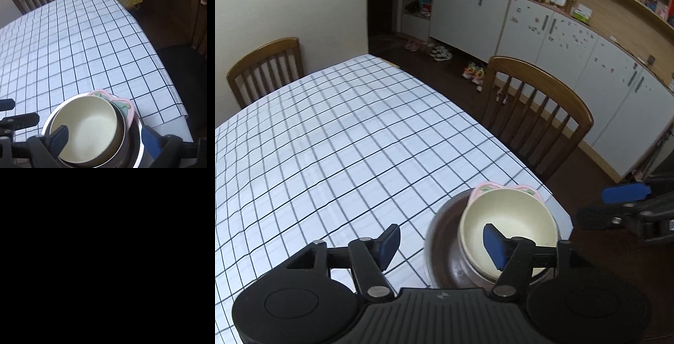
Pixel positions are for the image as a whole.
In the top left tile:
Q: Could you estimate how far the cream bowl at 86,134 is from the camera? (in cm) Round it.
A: 26 cm, roughly.
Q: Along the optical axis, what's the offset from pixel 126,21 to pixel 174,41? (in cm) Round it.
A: Pixel 174,41 is farther by 86 cm.
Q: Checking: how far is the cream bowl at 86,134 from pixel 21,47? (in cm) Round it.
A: That's roughly 46 cm.
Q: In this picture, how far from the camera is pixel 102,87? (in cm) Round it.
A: That's 37 cm.
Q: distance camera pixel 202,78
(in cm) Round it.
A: Looks like 67 cm.
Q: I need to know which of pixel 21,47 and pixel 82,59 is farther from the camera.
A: Pixel 21,47, by depth.
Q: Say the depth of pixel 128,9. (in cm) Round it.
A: Depth: 129 cm.
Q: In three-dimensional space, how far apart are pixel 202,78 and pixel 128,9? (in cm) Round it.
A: ~91 cm
